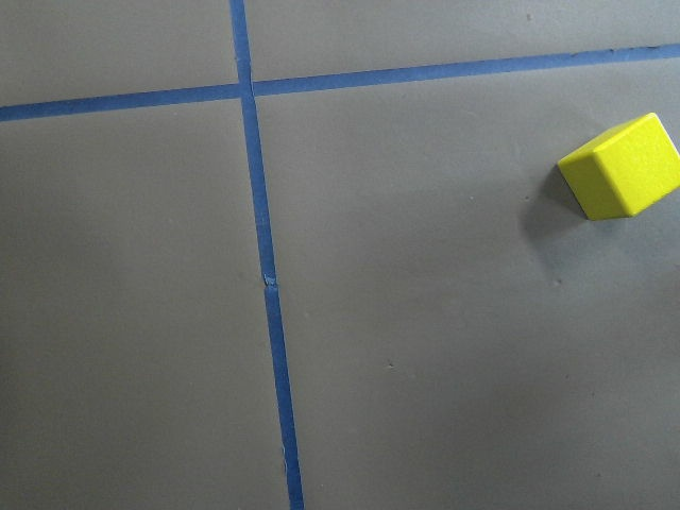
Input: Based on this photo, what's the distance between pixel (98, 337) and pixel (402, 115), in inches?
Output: 10 inches.
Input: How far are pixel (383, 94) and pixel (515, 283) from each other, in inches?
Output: 6 inches.
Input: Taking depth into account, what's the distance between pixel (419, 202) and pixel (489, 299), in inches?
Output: 3 inches.
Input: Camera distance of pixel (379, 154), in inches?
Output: 14 inches.
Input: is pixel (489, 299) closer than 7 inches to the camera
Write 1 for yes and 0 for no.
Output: 0
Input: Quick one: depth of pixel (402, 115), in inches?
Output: 14 inches.
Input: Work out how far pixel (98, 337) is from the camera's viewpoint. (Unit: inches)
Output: 13 inches.
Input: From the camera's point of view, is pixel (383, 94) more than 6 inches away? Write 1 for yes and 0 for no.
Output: 1
